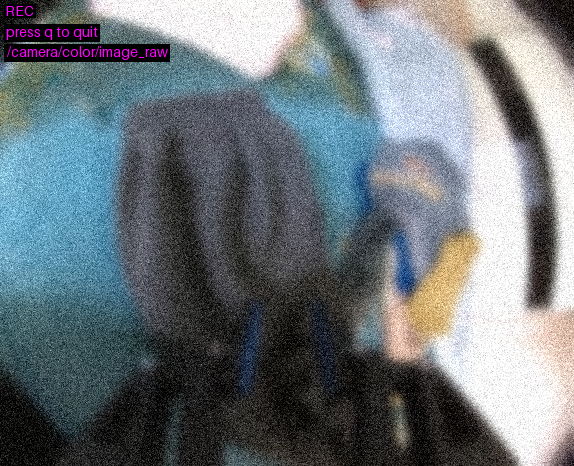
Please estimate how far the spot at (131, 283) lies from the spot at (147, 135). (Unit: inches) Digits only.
4.7
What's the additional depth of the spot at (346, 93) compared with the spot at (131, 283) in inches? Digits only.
11.8
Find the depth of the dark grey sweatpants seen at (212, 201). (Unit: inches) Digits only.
6.9
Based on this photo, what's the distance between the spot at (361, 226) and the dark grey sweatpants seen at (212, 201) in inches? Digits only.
9.0
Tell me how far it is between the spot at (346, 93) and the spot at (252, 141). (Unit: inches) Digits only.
14.5
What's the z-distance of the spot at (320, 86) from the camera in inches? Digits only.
14.7
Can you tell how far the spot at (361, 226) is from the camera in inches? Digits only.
12.8
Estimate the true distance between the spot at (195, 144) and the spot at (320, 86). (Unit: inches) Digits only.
12.8
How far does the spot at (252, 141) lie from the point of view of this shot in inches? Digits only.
8.0
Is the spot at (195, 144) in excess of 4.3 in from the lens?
yes
